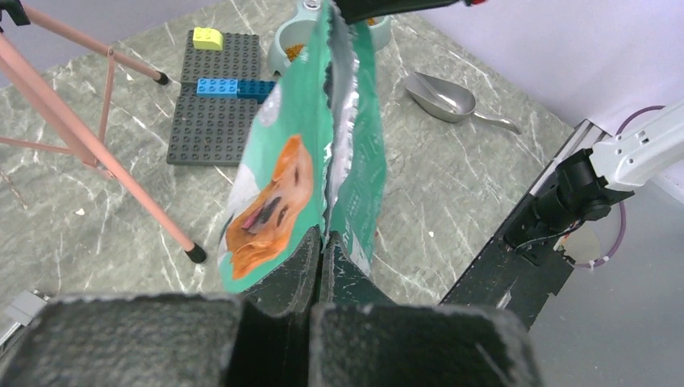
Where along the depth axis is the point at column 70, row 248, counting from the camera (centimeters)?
44.5 centimetres
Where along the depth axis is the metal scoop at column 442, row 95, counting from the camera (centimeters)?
67.4 centimetres
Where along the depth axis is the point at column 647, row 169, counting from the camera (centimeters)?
41.6 centimetres
